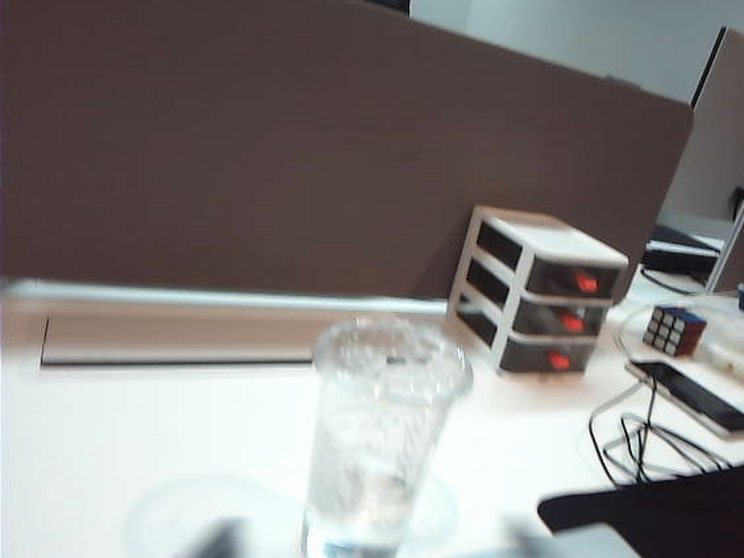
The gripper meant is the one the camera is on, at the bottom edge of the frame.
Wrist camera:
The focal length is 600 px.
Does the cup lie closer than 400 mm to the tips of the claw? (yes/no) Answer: yes
